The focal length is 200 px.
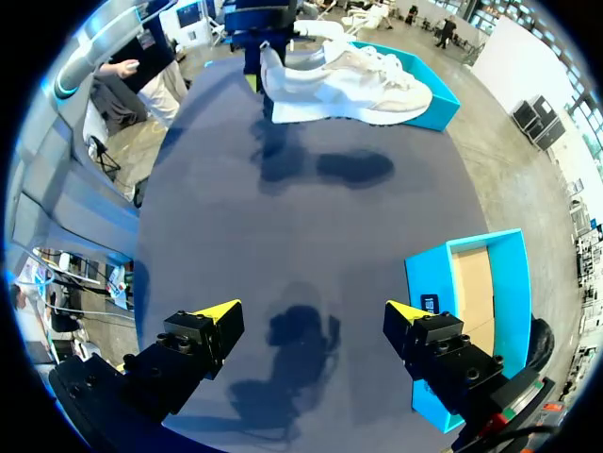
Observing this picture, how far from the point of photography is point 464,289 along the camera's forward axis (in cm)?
36.7

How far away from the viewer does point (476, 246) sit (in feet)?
1.170

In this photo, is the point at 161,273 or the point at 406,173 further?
the point at 406,173

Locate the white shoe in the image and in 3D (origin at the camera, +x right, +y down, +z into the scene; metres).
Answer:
(349, 85), at (0.047, -0.201, 0.216)

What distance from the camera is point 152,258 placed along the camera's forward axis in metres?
0.348

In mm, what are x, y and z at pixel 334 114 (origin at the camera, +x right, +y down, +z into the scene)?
(30, -175, 259)

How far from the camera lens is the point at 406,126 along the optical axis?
0.511 metres

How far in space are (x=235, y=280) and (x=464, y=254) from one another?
529 mm

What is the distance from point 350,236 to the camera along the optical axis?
394 mm

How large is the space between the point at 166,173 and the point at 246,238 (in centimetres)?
32.4

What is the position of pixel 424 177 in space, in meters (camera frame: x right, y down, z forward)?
(0.290, -0.143, 0.454)

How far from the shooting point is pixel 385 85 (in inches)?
8.58

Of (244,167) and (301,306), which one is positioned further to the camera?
(244,167)

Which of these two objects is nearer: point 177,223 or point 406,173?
point 177,223

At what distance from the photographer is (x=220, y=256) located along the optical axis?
14.37 inches

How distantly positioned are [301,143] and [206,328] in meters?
0.466

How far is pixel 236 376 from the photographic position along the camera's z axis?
0.294m

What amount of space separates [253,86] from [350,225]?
0.317 metres
